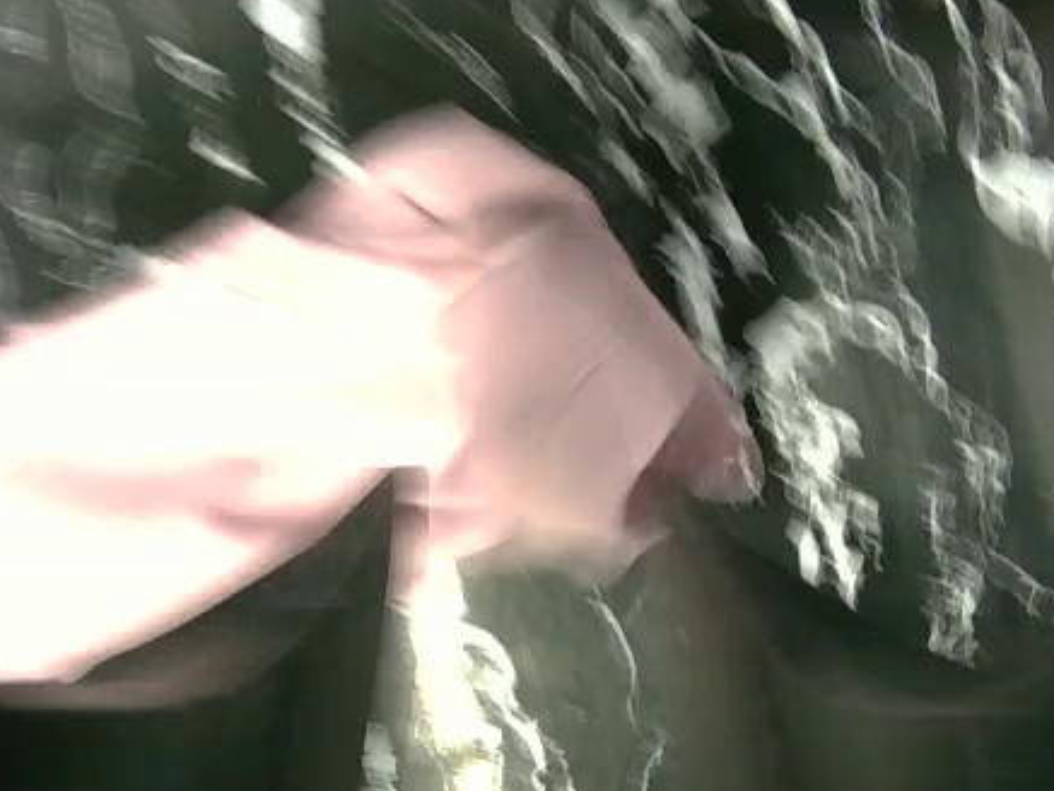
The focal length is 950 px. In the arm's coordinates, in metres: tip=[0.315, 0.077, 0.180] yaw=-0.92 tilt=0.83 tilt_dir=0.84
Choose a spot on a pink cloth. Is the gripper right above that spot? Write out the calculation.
Pink cloth: at (56, 493)
Spot straight below the gripper: (634, 406)
Offset right in the image ≈ -0.176 m
Offset up in the image ≈ -0.025 m
Image right, in the arm's axes = (cos(yaw), sin(yaw)) = (cos(-0.92), sin(-0.92)) = (0.606, -0.796)
Image up, in the arm's axes = (-sin(yaw), cos(yaw)) = (0.796, 0.606)
Move = offset right × image right + offset up × image up = -0.176 × (0.606, -0.796) + (-0.025) × (0.796, 0.606) = (-0.127, 0.125) m
Target = tip + move = (0.315, 0.077) + (-0.127, 0.125) = (0.188, 0.202) m
Distance to move = √((-0.127)² + 0.125²) = 0.178 m
Lined up (within 0.02 m)? 0.178 ≥ 0.02, so no
